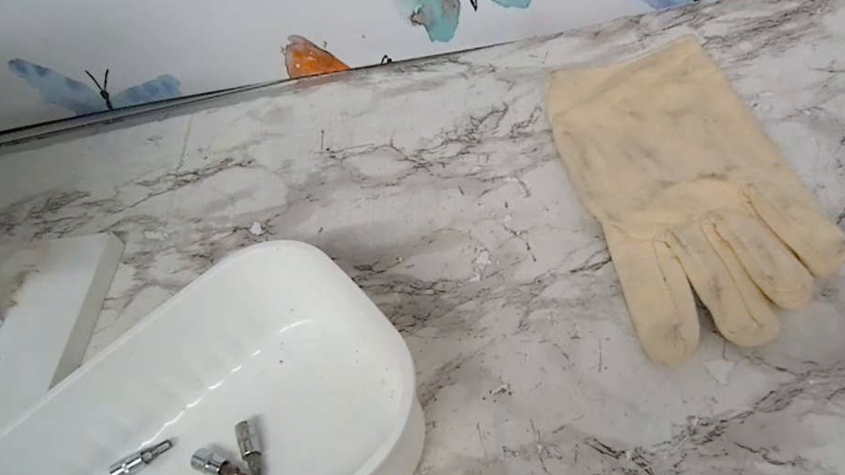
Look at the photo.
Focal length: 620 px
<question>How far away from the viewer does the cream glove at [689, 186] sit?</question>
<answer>Estimated at 40.5 centimeters.</answer>
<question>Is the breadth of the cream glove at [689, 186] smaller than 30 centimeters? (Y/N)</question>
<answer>Y</answer>
